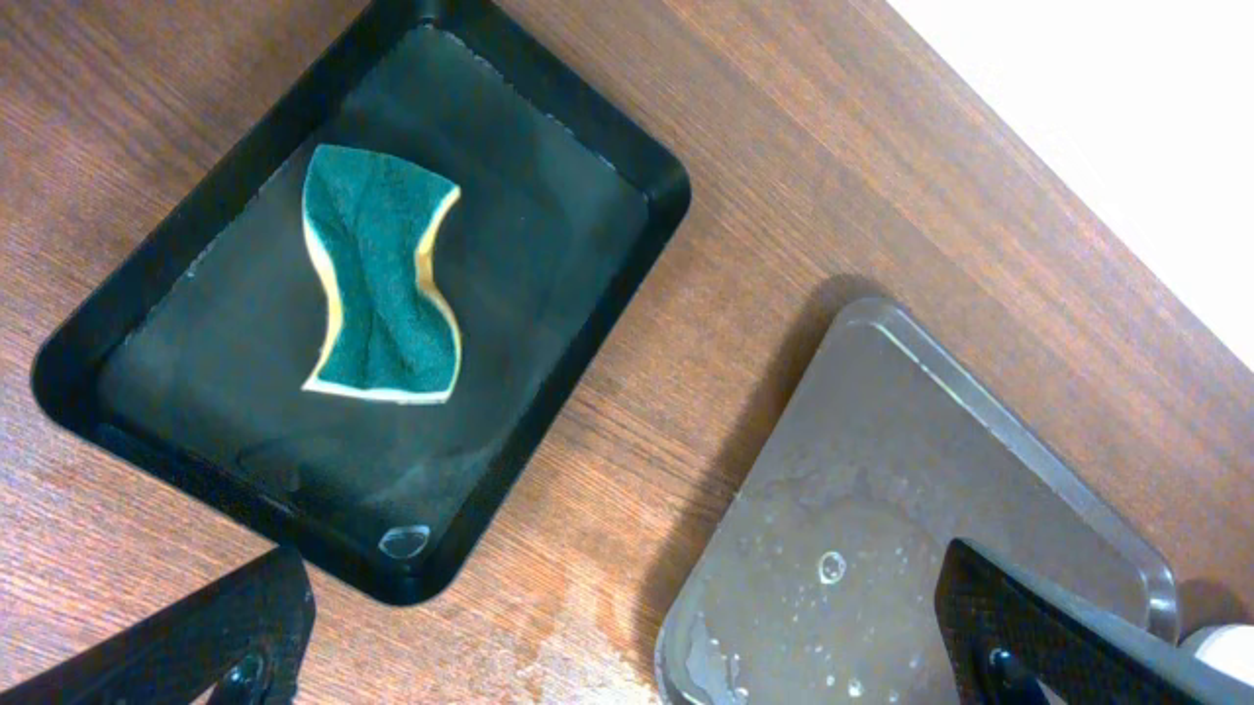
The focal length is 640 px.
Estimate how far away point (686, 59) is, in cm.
41.9
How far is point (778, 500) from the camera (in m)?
0.405
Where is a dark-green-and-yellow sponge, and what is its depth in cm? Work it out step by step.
Location: (381, 202)
Edge pixels: (381, 155), (381, 400)
Size in the image = 400 - 155 = 245 px
Real size ≈ 11.7 cm
Depth = focal length * real size / size in the image = 640 * 11.7 / 245 = 30.6 cm
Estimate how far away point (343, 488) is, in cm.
31.0
